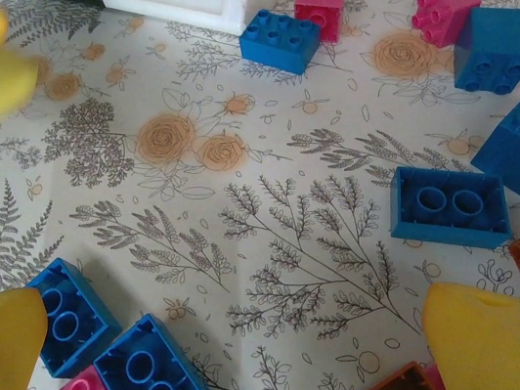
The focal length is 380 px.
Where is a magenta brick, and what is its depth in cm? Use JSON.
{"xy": [445, 1], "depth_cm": 23.6}
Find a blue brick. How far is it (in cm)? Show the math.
Position in the image: (455, 208)
Opposite edges: (448, 244), (454, 172)
Size in the image = √((454 − 448)² + (244 − 172)²) = 72 px
Physical size ≈ 3.5 cm
Depth = focal length × physical size / size in the image = 380 × 3.5 / 72 = 18.5 cm
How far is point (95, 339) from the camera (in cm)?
17.5
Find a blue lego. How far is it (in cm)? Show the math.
Position in the image: (281, 42)
Opposite edges: (246, 30), (316, 51)
Size in the image = √((316 − 246)² + (51 − 30)²) = 73 px
Physical size ≈ 5.1 cm
Depth = focal length × physical size / size in the image = 380 × 5.1 / 73 = 26.5 cm
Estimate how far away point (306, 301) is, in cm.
19.0
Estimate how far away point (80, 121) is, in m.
0.28
